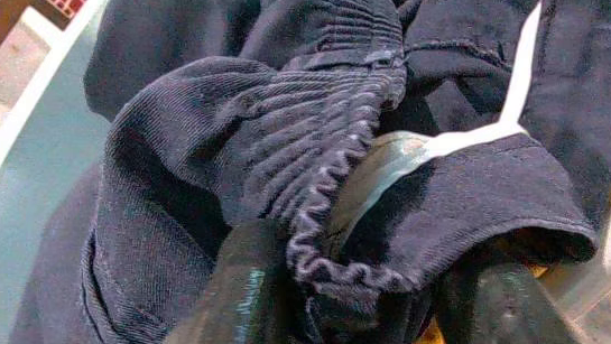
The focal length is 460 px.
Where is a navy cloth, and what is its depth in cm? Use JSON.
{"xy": [249, 73], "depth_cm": 11.8}
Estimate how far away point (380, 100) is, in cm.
10.9
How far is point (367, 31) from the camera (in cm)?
15.9
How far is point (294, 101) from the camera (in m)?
0.109
